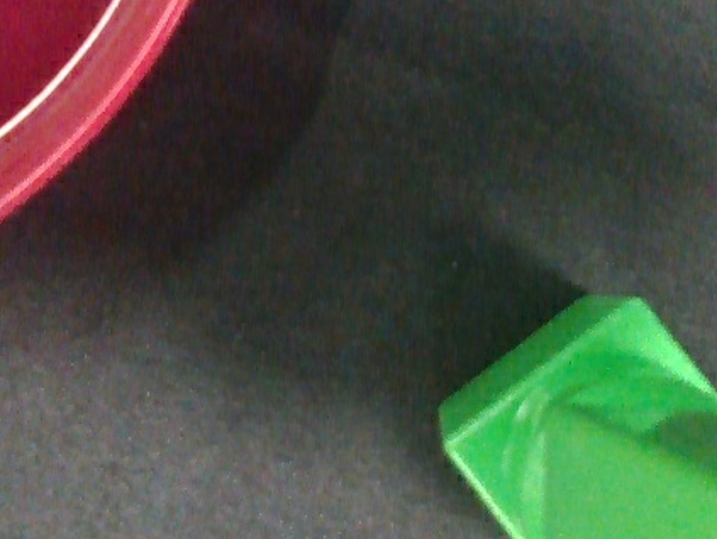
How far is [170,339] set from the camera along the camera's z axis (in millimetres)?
167

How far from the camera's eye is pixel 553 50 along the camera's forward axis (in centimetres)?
16.2

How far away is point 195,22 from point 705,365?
3.84 inches

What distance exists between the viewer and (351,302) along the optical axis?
6.47 inches

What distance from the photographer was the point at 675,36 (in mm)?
161

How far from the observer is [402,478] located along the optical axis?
164mm

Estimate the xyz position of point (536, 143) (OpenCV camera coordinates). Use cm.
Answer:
(2.8, -2.0, 16.2)

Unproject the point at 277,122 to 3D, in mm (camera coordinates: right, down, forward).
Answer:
(-13, -23, 165)

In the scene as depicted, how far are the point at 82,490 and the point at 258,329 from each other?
3.8 centimetres

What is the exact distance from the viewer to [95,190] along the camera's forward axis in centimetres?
16.7

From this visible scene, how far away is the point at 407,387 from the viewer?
6.45 inches

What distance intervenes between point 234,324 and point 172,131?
0.03 m

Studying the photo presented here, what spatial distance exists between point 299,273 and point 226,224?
0.046ft

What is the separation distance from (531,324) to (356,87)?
0.05 meters

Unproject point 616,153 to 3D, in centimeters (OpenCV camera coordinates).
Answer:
(4.1, -1.8, 16.1)

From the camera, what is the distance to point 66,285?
0.17 m

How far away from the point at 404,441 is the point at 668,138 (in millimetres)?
64

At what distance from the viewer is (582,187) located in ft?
0.53
